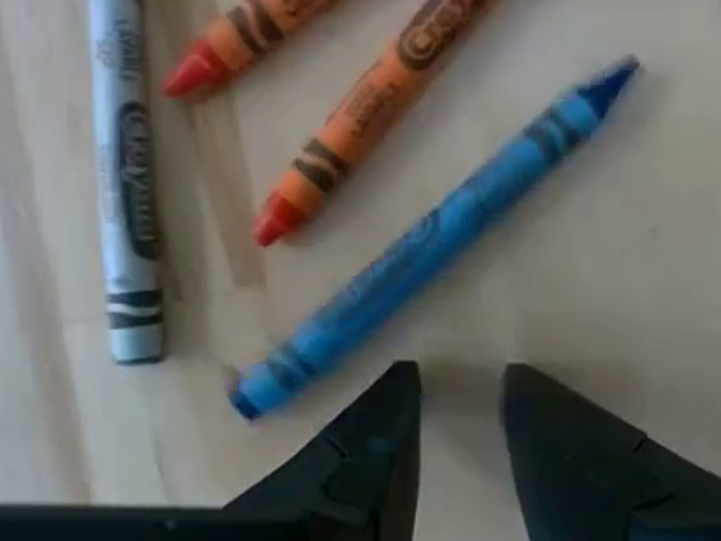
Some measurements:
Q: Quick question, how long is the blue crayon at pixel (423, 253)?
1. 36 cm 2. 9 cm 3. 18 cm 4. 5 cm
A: 2
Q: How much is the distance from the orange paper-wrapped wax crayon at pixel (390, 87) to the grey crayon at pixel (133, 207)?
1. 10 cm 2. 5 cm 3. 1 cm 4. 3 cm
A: 2
